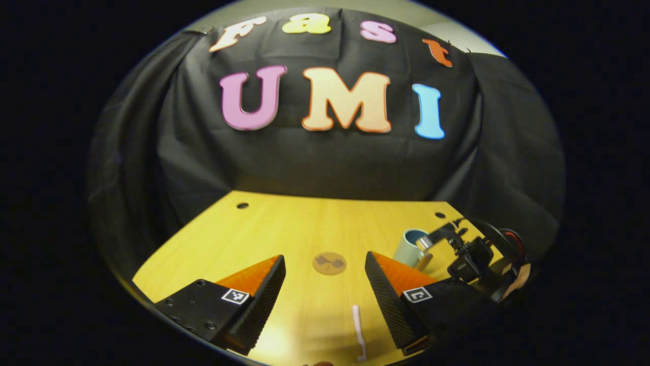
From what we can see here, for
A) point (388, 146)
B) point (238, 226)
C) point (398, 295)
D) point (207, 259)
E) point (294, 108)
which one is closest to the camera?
point (398, 295)

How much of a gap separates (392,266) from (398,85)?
28.19 inches

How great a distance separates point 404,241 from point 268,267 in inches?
11.31

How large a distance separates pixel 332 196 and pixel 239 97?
63.7 centimetres

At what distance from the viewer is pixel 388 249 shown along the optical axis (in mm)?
402

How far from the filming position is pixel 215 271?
0.27m

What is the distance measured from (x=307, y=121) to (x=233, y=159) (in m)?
0.37

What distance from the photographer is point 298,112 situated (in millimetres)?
550

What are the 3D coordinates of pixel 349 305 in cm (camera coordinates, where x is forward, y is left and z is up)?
(23.2, -4.8, -26.6)

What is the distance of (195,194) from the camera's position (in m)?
0.58

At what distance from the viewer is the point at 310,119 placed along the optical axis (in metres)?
0.56

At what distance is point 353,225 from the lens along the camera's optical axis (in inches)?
20.50

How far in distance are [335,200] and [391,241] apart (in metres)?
0.33

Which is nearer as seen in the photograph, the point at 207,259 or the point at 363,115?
the point at 207,259

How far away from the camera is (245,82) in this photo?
471mm

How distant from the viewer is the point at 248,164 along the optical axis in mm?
637

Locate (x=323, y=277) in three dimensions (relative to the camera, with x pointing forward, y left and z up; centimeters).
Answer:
(30.9, 0.4, -23.2)

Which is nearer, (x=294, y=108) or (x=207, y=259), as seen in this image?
(x=207, y=259)

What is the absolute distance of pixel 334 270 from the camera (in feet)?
1.08

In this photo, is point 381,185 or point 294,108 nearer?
point 294,108

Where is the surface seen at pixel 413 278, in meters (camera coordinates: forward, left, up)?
(0.086, -0.064, -0.076)

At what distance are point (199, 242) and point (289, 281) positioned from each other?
0.30 m

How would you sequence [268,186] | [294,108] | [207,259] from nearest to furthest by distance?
[207,259], [294,108], [268,186]
